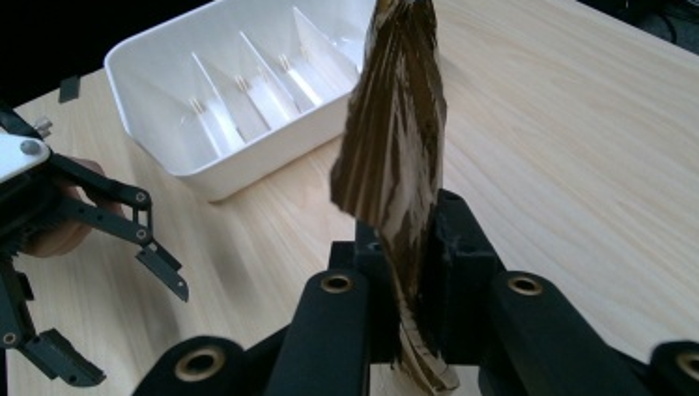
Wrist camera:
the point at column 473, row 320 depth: 8 cm
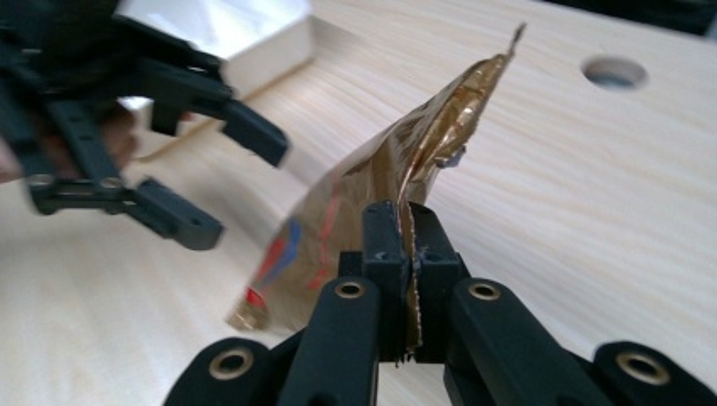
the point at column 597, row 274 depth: 21 cm
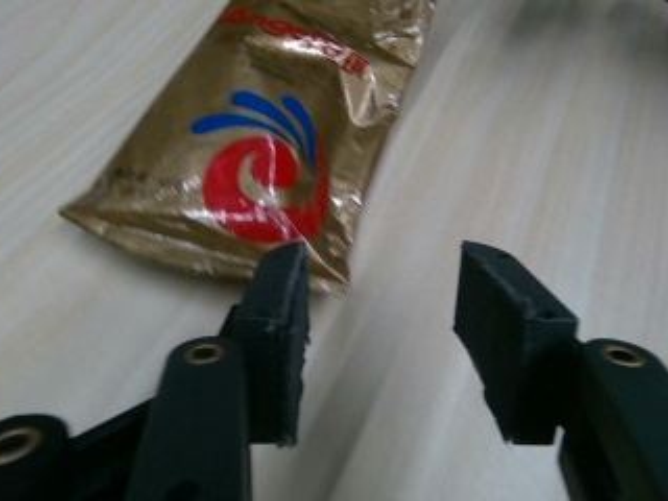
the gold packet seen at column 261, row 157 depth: 15 cm
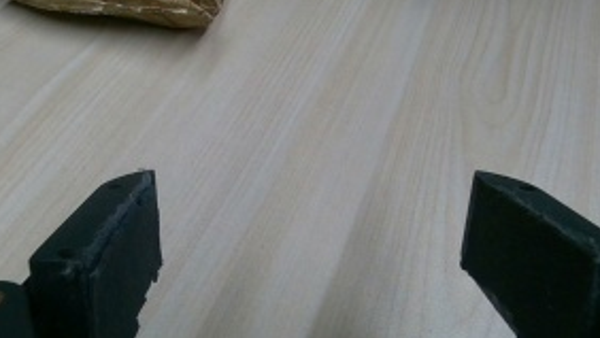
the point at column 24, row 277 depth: 13 cm
